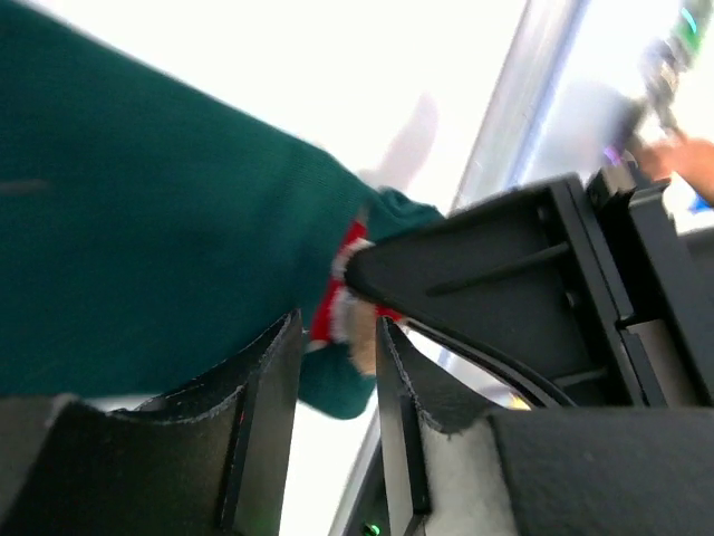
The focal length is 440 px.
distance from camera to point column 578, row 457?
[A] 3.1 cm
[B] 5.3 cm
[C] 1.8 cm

A

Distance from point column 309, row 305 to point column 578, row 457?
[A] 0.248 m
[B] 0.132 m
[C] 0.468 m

B

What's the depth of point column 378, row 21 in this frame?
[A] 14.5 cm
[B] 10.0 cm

A

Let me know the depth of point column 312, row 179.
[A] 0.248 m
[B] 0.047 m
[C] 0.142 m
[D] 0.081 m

C

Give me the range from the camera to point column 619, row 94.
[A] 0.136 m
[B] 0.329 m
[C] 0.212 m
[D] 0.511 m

D

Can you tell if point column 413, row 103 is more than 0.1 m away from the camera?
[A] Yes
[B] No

A

